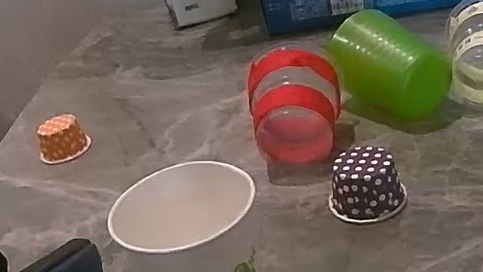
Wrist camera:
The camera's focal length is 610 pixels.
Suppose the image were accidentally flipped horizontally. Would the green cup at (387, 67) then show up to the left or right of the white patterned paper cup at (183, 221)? left
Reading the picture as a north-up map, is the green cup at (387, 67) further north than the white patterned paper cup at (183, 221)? yes
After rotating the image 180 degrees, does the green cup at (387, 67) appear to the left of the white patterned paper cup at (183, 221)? yes
